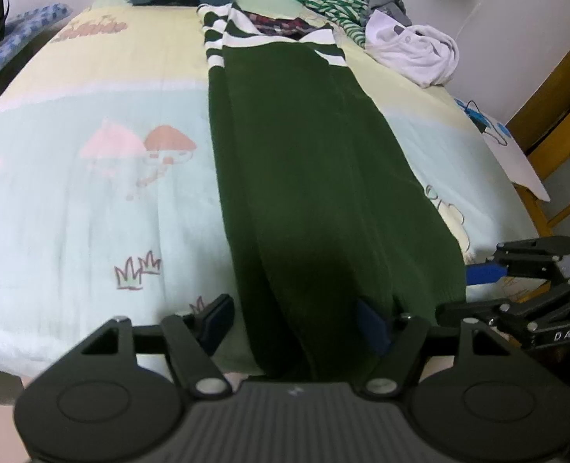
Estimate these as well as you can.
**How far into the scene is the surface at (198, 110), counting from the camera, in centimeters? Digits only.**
23.5

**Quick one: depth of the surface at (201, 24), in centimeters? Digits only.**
34.0

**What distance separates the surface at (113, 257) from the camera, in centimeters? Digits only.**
15.2

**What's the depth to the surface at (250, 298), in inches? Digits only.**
6.0

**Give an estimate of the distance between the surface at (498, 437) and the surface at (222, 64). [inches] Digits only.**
13.2

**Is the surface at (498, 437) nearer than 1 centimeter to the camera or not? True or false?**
false

